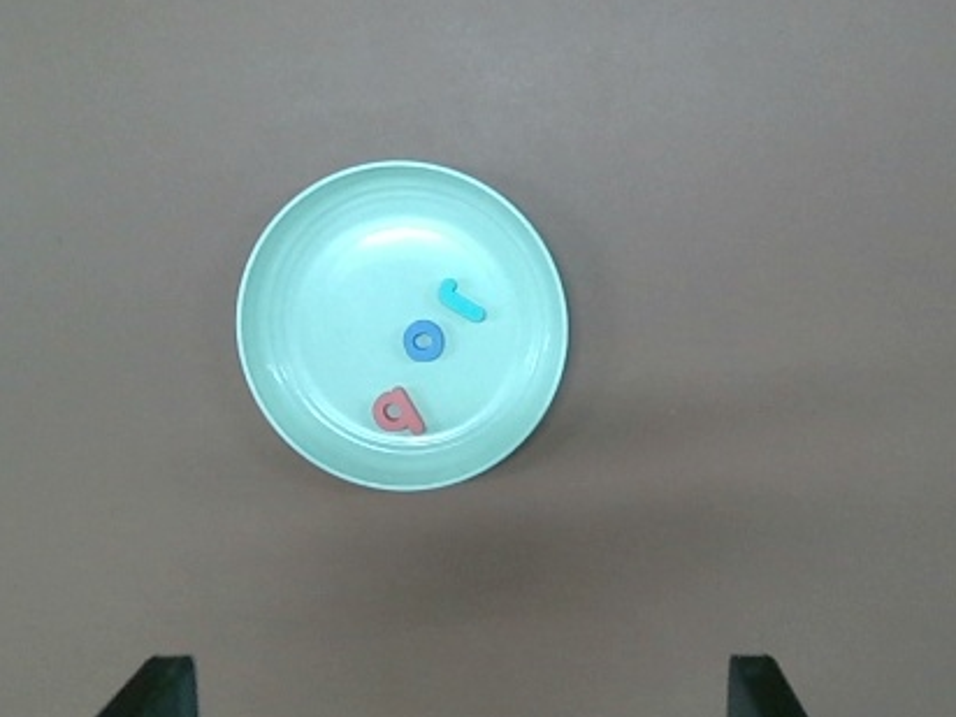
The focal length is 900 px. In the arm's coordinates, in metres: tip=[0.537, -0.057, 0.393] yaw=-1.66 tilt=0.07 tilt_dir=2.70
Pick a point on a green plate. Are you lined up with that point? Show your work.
Green plate: pixel (400, 302)
Where the gripper would land: (522, 336)
Error right in the picture ~ -0.074 m
Error up in the picture ~ 0.021 m
Picture right, in the arm's axes = (cos(yaw), sin(yaw)) = (cos(-1.66), sin(-1.66)) = (-0.089, -0.996)
Picture up, in the arm's axes = (-sin(yaw), cos(yaw)) = (0.996, -0.089)
Move = error right * picture right + error up * picture up = -0.074 * (-0.089, -0.996) + 0.021 * (0.996, -0.089) = (0.028, 0.072) m
New position = tip + move = (0.537, -0.057) + (0.028, 0.072) = (0.565, 0.015) m
Length of the move = sqrt(0.028**2 + 0.072**2) = 0.077 m
Lined up (within 0.02 m)? 0.077 >= 0.02, so no
